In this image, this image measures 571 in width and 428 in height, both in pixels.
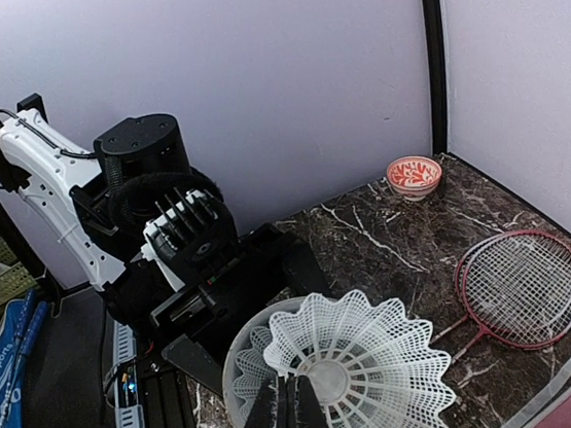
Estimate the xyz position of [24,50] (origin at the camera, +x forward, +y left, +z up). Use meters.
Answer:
(0.449, 0.452, 0.281)

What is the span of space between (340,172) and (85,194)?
614mm

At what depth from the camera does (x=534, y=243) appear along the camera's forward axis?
51.0 centimetres

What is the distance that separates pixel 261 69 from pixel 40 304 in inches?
27.73

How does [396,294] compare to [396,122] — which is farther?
[396,122]

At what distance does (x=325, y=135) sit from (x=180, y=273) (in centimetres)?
64.4

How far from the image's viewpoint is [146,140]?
0.21m

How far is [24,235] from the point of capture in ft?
2.00

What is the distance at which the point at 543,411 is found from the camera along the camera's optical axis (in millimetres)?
301

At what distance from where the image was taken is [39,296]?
0.68 m

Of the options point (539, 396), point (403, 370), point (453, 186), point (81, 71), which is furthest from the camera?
point (453, 186)

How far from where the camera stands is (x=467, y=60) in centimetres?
65.1

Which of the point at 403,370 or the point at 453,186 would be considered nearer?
the point at 403,370

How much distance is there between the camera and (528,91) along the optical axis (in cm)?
53.1

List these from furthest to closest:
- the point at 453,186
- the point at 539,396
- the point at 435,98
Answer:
the point at 435,98, the point at 453,186, the point at 539,396

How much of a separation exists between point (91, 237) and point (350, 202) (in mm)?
550

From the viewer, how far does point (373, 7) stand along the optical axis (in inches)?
24.80

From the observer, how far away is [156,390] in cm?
47.3

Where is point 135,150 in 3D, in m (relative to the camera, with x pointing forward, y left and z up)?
(0.205, 0.094, 0.039)

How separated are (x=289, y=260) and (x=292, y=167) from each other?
0.57 m

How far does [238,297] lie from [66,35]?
1.829ft

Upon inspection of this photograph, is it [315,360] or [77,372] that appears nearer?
[315,360]

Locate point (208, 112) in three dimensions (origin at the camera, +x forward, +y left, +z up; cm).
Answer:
(63.4, 14.5, 19.0)
